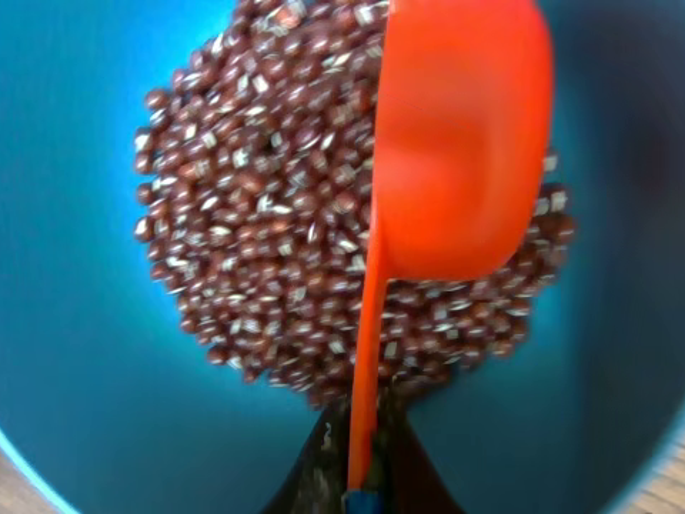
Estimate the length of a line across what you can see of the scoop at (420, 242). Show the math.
True size ≈ 2.9 cm
Edges: (370, 238), (512, 251)
Size in the image = √((512 − 370)² + (251 − 238)²) = 143 px
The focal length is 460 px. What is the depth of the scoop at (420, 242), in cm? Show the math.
Depth = focal length × true size / size in the image = 460 × 2.9 / 143 = 9.3 cm
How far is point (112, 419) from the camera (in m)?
0.13
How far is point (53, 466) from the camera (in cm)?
11.0
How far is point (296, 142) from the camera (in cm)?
13.2
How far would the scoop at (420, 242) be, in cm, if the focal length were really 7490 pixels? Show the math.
Depth = focal length × true size / size in the image = 7490 × 2.9 / 143 = 151.9 cm
